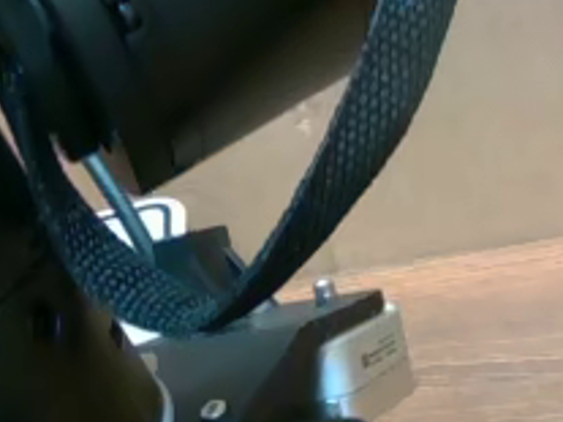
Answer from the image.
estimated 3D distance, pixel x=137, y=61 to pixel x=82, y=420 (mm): 52
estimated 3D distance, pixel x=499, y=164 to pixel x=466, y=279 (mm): 79
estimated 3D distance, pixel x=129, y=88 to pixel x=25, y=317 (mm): 35
